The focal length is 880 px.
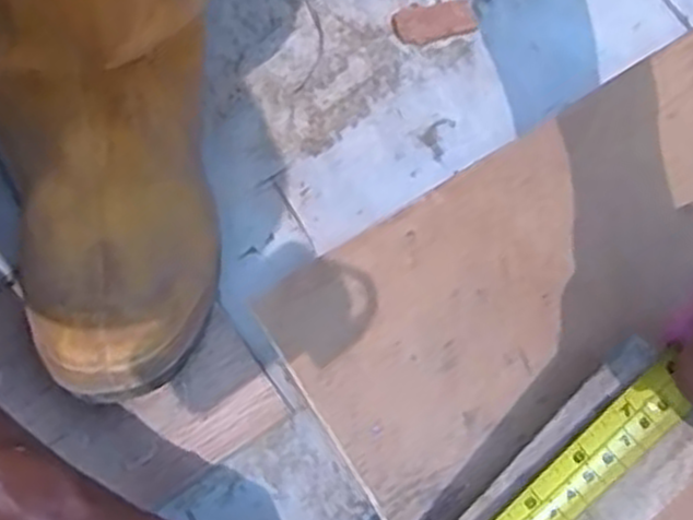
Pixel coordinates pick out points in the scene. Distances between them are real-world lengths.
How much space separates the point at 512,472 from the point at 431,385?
72 millimetres

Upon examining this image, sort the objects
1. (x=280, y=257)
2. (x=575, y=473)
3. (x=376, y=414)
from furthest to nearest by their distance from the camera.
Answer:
(x=280, y=257)
(x=376, y=414)
(x=575, y=473)

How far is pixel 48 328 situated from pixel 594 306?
0.26 m

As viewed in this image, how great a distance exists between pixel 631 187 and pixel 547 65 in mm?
133

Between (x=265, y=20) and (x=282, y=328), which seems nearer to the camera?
(x=282, y=328)

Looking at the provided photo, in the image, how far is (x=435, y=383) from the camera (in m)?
0.41

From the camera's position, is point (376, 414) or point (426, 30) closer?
point (376, 414)

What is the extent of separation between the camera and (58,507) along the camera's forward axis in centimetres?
31.3

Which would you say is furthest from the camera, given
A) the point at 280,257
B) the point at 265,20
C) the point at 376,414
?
the point at 265,20

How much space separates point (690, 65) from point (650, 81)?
0.075 feet

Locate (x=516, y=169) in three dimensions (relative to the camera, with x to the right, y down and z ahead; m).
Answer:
(0.085, -0.045, 0.444)

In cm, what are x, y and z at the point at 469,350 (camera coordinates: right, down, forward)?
(5.8, 4.2, 41.2)

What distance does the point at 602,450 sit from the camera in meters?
0.34

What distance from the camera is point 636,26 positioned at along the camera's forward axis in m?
0.55

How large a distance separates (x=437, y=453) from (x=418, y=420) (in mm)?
18

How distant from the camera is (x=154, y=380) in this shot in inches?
16.58

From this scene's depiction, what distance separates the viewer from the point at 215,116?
1.761 feet

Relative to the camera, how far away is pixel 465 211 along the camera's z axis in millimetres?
436

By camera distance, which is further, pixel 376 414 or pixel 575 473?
pixel 376 414

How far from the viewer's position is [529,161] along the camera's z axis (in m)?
0.45

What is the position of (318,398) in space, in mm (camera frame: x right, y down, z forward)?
(-13, 65, 408)

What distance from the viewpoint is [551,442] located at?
13.55 inches

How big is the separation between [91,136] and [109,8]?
141 mm
